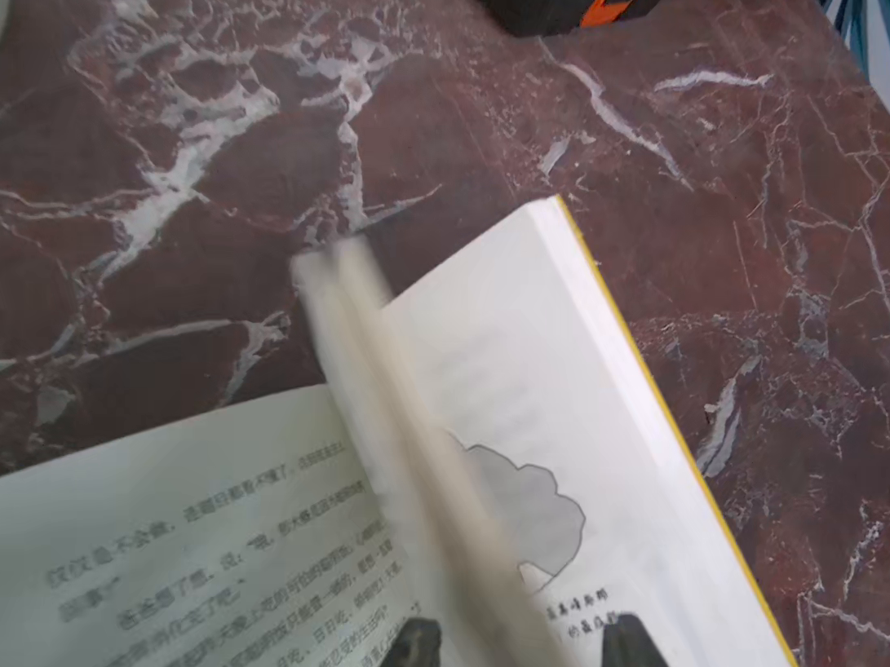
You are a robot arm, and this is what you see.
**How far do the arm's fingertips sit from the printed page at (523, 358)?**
65 millimeters

